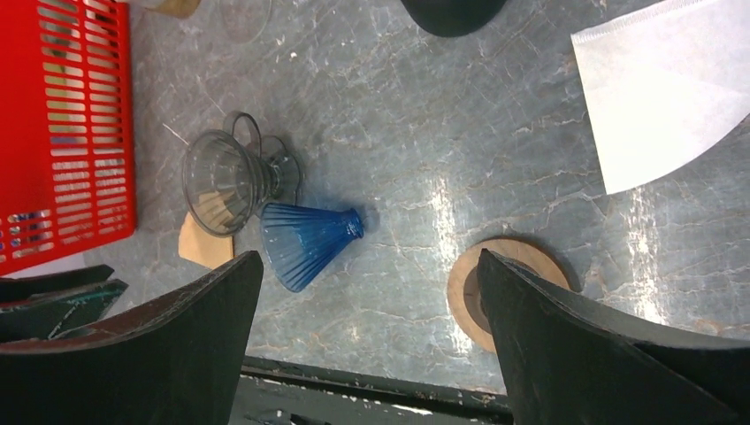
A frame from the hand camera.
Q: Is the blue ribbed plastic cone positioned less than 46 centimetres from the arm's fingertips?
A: Yes.
